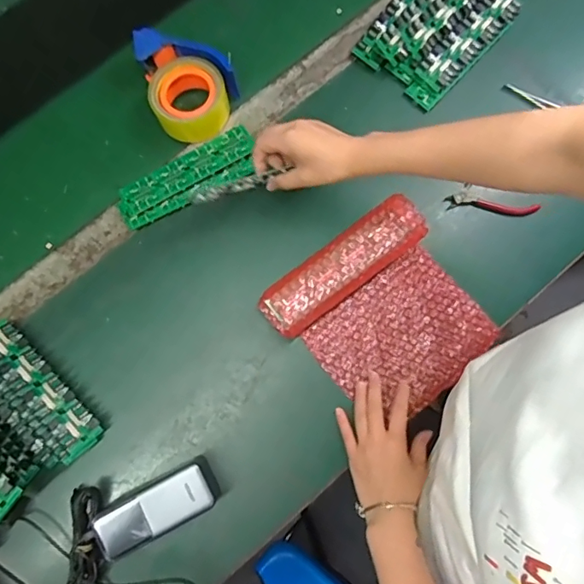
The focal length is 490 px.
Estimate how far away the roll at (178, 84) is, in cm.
62.9
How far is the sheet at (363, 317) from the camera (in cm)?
57.6
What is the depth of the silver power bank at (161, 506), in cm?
54.8
